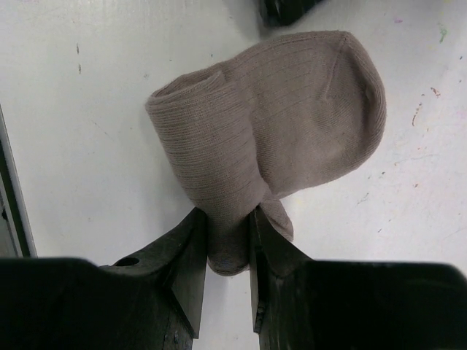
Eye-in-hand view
Operator: How far do I shift left or right to line up with the taupe grey-brown fabric sock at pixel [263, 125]? Give it in millimeters.
Robot: right 17
Operator: Project the fingertip-to-taupe grey-brown fabric sock vector onto the approach axis: how long is it? Give it in millimeters.
Robot: 24
